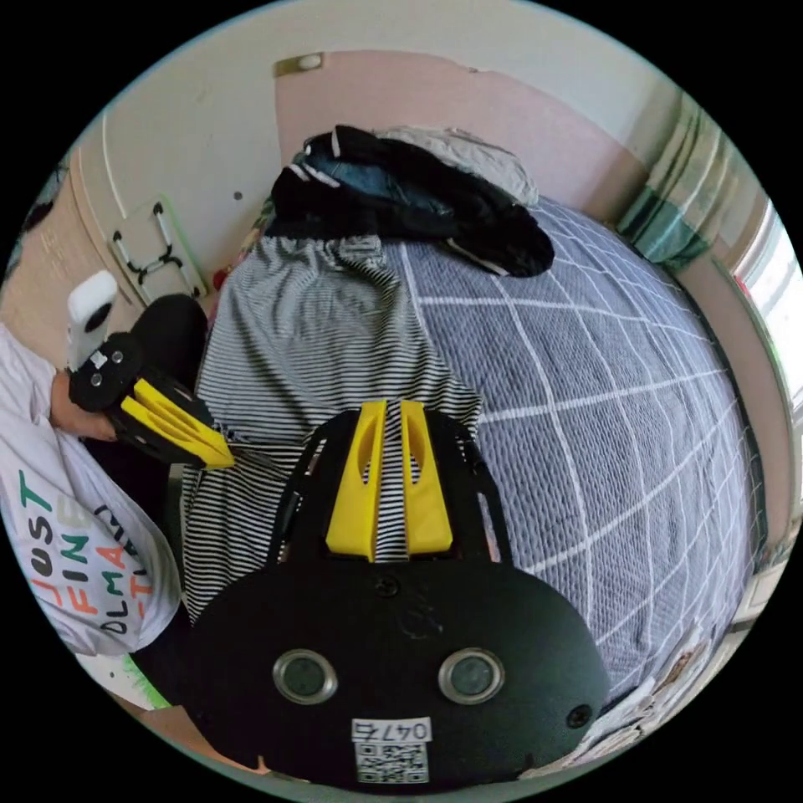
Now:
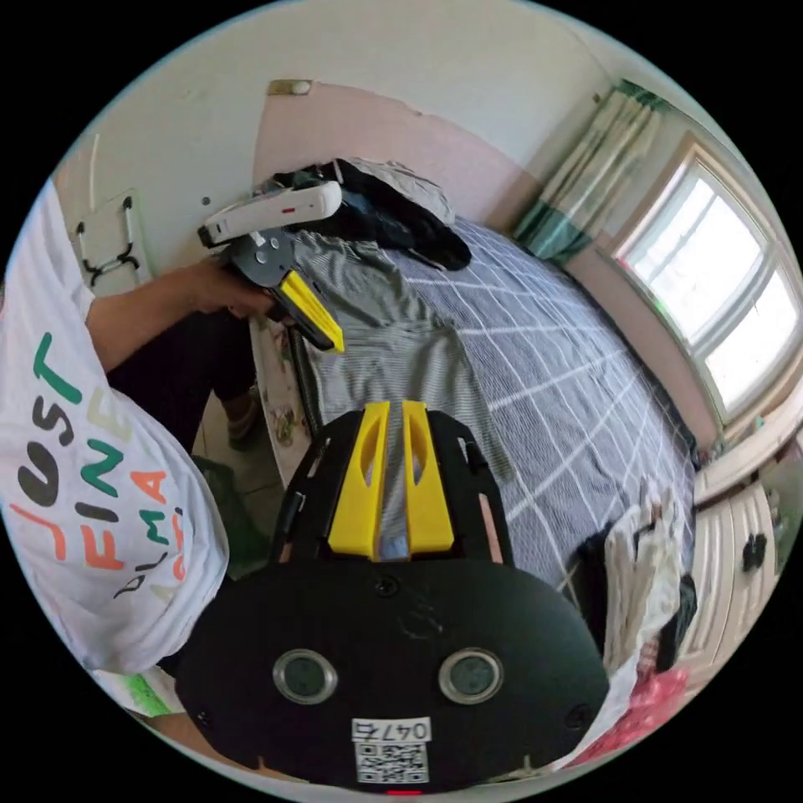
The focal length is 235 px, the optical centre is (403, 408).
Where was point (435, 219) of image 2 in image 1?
[497, 195]
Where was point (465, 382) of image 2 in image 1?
hidden
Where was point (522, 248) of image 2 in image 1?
[629, 245]
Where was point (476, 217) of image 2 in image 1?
[570, 201]
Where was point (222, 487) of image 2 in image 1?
hidden
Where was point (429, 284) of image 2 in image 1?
[465, 306]
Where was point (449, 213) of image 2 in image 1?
[530, 190]
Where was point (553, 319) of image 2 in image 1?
[667, 365]
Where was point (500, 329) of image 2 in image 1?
[583, 398]
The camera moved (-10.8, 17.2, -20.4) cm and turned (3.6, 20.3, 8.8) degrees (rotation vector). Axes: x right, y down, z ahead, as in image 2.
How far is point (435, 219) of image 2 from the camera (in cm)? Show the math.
In image 1: (497, 195)
Lens distortion: too large to triangulate
Depth by eye ≈ 57.2 cm
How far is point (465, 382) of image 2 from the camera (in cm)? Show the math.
In image 1: hidden, so can't triangulate
Depth by eye ≈ 37.1 cm
